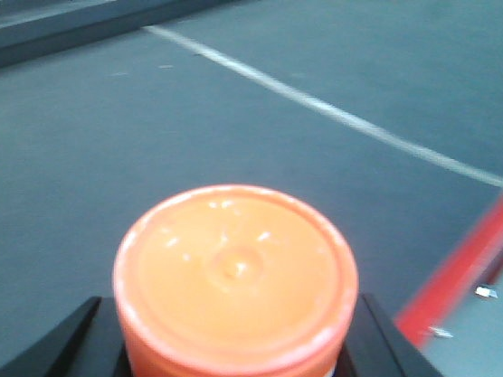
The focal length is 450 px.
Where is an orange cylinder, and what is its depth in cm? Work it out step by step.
Location: (235, 278)
Edge pixels: (118, 309), (352, 309)
Apparent size = 352 - 118 = 234 px
True size ≈ 4.5 cm
Distance from the camera = focal length * true size / apparent size = 450 * 4.5 / 234 = 8.7 cm
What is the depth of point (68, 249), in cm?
55.1
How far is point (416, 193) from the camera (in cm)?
65.5
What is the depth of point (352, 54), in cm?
98.3
